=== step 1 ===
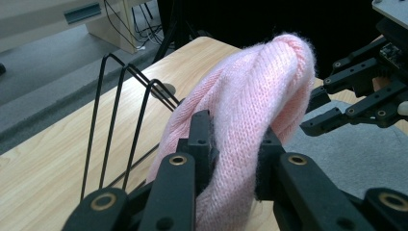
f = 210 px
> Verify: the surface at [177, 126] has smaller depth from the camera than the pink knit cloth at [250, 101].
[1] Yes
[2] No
2
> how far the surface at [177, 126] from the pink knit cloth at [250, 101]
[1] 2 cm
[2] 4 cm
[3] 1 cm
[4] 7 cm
4
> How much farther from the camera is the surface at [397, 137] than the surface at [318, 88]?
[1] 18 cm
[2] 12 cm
2
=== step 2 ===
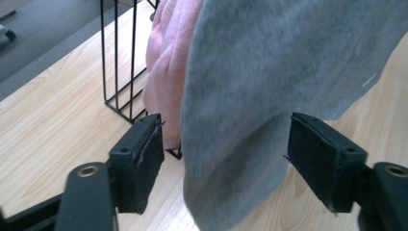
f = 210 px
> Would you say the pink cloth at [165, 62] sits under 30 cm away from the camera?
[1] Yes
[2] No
1
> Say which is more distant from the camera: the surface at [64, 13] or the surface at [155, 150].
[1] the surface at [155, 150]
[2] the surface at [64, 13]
2
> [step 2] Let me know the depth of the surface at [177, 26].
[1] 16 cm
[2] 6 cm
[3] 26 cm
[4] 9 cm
1
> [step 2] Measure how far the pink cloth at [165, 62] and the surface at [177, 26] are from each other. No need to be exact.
3 cm
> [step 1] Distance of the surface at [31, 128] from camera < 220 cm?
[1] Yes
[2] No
1
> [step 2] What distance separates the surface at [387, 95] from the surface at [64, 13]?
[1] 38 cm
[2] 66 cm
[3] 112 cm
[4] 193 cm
4
